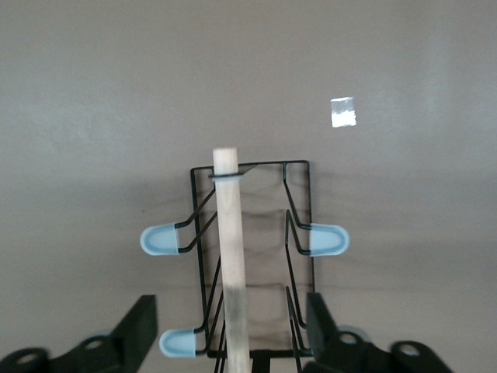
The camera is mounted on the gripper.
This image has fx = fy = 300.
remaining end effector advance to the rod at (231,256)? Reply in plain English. Depth-wise, along the approach, the rod at (231,256) lies in front of the fingers by 0.8 centimeters.
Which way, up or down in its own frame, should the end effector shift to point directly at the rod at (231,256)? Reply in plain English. In gripper coordinates, pointing straight at the rod at (231,256) requires the gripper to move up.
